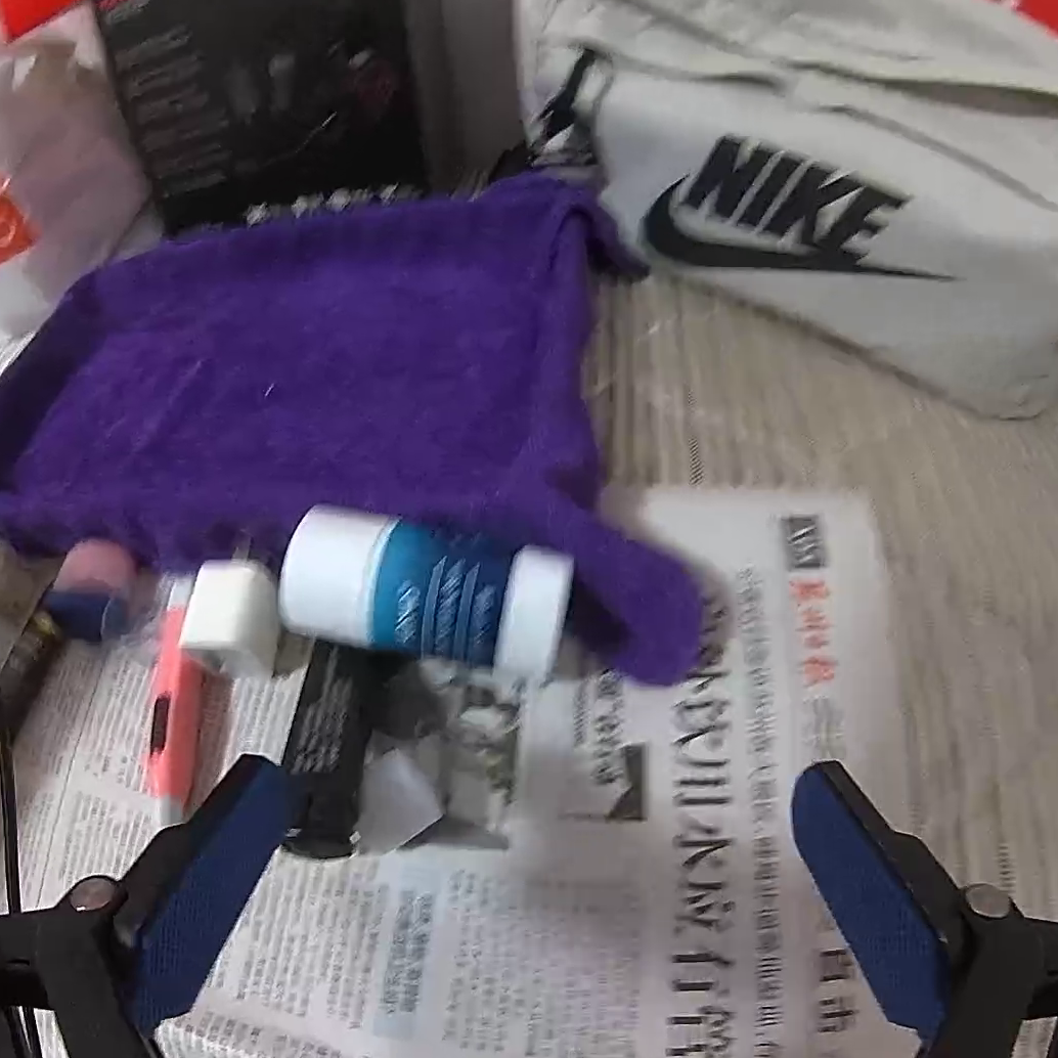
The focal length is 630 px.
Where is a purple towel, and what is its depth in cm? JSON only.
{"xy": [391, 359], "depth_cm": 26.0}
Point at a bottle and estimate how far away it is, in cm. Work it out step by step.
Location: (368, 580)
Opposite edges: (283, 563), (564, 621)
Span in the image = √((564 - 283)² + (621 - 563)²) = 287 px
Real span ≈ 7.6 cm
Distance from the camera = focal length × real span / span in the image = 630 × 7.6 / 287 = 16.7 cm
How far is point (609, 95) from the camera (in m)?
0.215
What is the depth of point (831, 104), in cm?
17.8
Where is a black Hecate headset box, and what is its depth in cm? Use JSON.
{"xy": [266, 82], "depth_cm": 26.3}
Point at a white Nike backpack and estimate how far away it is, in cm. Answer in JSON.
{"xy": [823, 132], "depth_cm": 18.4}
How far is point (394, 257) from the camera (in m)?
0.298
